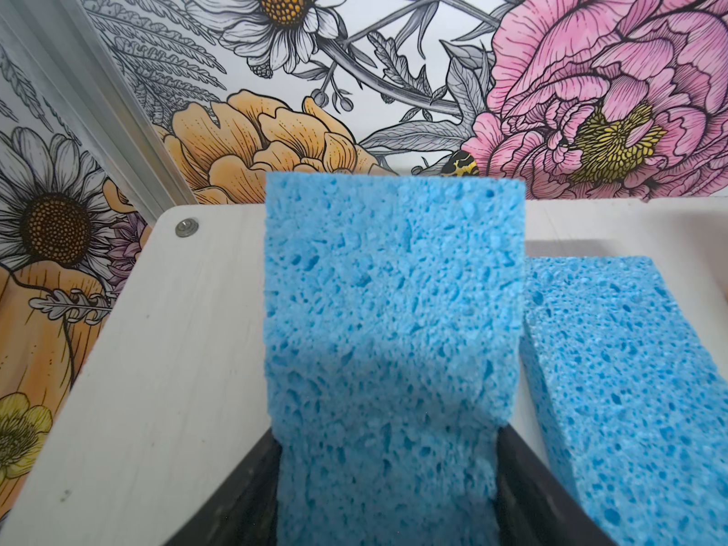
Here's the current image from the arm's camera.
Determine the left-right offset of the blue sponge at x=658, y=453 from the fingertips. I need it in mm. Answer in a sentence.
I need to move sideways to line up with the blue sponge at x=658, y=453, and the move is 97 millimeters right.
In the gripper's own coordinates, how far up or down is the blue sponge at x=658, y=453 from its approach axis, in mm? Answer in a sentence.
Measured in the wrist cam image, the blue sponge at x=658, y=453's vertical distance from the end effector's aim line is 19 millimeters down.
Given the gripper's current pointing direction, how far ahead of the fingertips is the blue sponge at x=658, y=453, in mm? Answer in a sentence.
Depth-wise, along the approach, the blue sponge at x=658, y=453 lies in front of the fingers by 7 millimeters.
